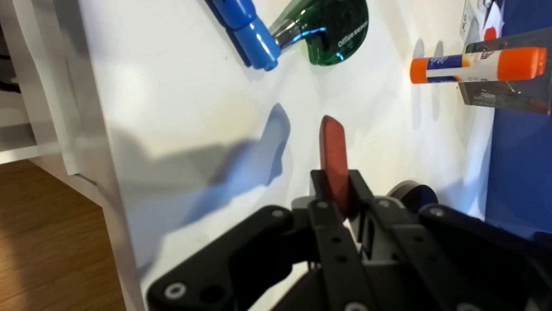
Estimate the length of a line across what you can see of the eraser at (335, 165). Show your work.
Actual size: about 1.3 cm
Edges: (321, 167), (347, 165)
Size in pixels = sqrt((347 - 321)^2 + (167 - 165)^2) = 26 px
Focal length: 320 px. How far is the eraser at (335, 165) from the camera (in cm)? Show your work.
Distance from the camera = focal length * actual size / size in pixels = 320 * 1.3 / 26 = 16.0 cm
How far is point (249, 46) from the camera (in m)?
0.167
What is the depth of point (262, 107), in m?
0.193
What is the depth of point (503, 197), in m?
0.705
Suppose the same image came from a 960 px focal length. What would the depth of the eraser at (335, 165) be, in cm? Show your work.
Distance from the camera = focal length * actual size / size in pixels = 960 * 1.3 / 26 = 48.0 cm
